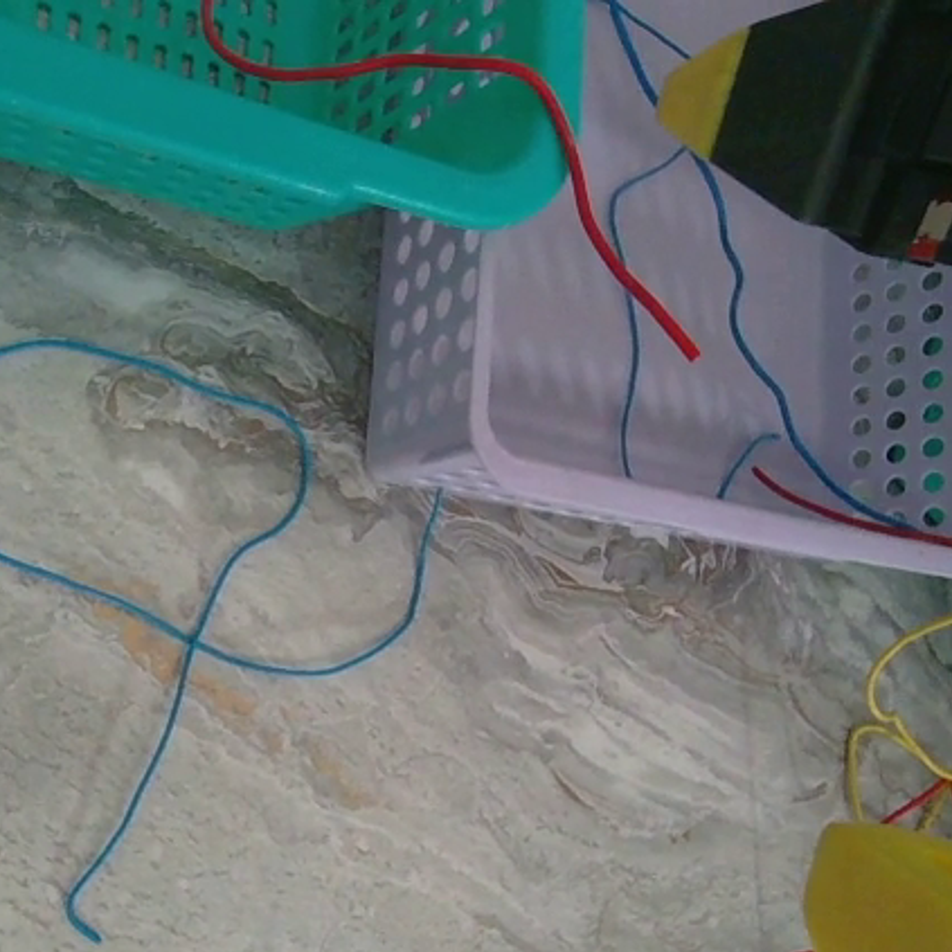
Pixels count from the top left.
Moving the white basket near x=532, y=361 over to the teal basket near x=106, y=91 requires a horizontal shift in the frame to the left.
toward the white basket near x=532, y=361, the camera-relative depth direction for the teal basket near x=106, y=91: farther
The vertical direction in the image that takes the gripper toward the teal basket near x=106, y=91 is up.
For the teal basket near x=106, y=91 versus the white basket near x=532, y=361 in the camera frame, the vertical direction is up.
